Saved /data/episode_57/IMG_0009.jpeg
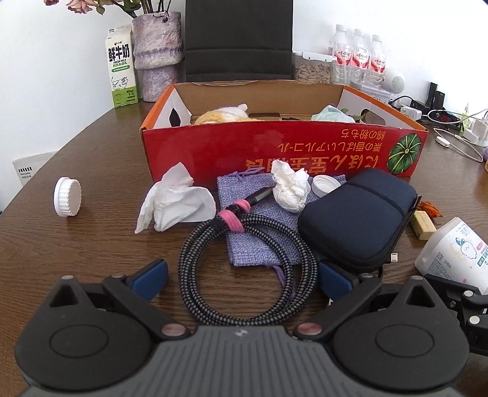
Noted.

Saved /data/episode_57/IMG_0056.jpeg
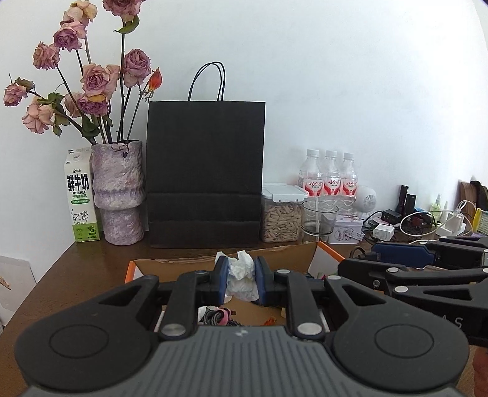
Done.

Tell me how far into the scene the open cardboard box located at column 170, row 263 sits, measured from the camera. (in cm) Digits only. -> 33.4
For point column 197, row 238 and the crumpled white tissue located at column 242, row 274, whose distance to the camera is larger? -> point column 197, row 238
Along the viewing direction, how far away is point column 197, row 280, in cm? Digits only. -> 9.2
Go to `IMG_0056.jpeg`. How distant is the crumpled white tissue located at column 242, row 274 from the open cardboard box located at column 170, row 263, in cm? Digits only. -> 24.1
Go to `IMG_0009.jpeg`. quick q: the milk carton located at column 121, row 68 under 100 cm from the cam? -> Yes
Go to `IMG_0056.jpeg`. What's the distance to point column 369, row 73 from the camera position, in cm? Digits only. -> 58.6
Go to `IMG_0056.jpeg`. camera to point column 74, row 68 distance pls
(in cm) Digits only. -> 44.3
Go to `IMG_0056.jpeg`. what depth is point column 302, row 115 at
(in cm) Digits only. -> 59.4
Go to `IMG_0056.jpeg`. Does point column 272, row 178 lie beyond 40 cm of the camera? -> Yes
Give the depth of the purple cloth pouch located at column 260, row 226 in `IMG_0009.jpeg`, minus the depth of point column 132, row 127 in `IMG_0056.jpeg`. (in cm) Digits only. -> -34.9
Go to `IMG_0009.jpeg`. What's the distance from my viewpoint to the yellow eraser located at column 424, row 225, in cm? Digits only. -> 17.2
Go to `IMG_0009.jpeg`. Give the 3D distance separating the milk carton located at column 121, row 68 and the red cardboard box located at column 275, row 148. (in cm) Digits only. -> 53.9
